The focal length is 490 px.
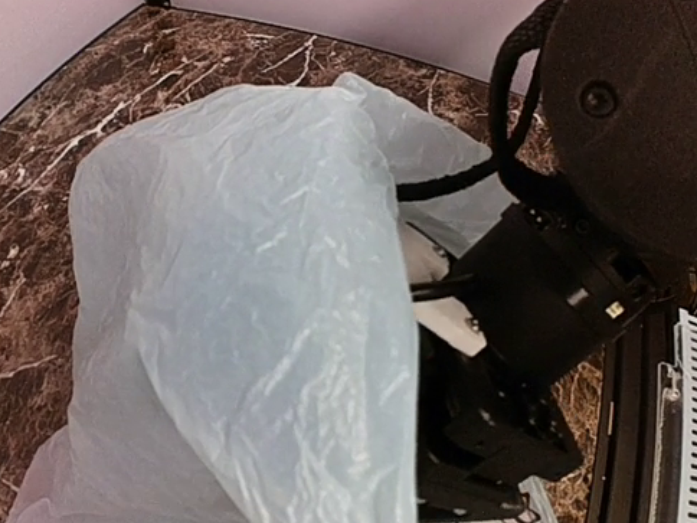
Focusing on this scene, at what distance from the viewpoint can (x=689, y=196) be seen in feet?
0.21

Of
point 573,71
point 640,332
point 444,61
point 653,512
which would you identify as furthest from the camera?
point 444,61

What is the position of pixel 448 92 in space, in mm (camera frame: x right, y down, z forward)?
(121, -208, 576)

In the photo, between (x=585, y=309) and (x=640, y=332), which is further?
(x=640, y=332)

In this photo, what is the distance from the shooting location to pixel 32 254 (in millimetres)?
389

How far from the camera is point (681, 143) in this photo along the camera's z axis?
0.06 m

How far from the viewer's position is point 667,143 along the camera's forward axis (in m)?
0.07

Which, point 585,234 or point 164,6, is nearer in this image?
point 585,234

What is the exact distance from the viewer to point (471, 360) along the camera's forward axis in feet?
0.46

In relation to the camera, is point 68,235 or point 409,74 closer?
point 68,235

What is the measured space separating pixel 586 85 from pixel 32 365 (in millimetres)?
404

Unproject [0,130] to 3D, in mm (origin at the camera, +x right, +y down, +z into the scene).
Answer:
(-419, -160, 481)

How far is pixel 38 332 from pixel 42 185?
17.1 centimetres

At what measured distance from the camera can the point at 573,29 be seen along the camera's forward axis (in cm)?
7.1

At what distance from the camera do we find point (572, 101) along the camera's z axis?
0.07 meters

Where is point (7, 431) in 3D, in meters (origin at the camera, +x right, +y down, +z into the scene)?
(-0.259, 0.124, 0.297)

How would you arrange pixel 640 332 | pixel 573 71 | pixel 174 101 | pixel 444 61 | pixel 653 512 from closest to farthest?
pixel 573 71 → pixel 653 512 → pixel 640 332 → pixel 174 101 → pixel 444 61

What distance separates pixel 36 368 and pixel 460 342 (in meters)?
0.34

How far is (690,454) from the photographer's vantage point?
0.33m

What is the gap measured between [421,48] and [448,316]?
603mm

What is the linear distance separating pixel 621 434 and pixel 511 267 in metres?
0.29

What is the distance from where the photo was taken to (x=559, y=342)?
0.14m

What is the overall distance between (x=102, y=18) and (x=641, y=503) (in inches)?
34.57
